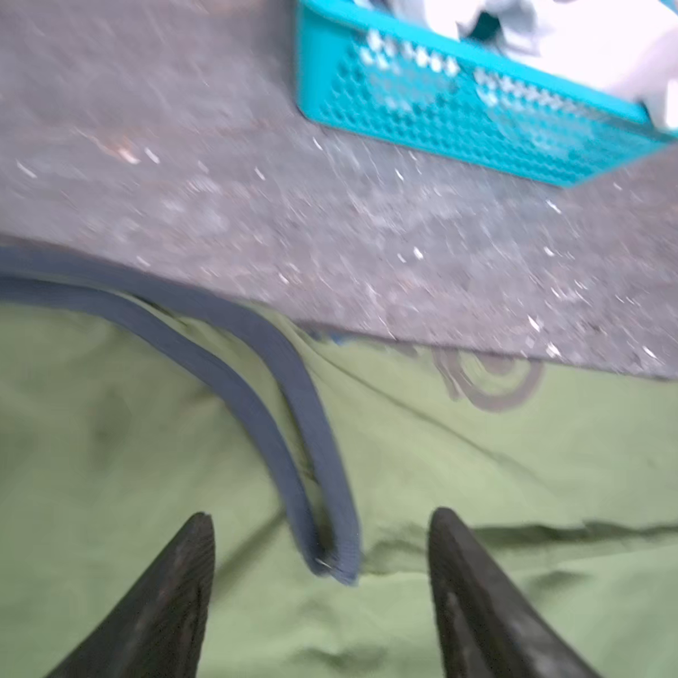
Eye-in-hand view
1. For alignment with the green cloth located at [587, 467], is a left correction of the hand required?
No
2. sideways + vertical offset from gripper axis to the teal basket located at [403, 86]
A rough figure will do.
Right: 6 cm, up: 11 cm
3. find the forward offset of the green cloth from the fingertips along the gripper's pointing direction
A rough figure will do.
14 cm
4. How far is it, along the gripper's heading, from the fingertips to the teal basket? A rough figure will do.
24 cm
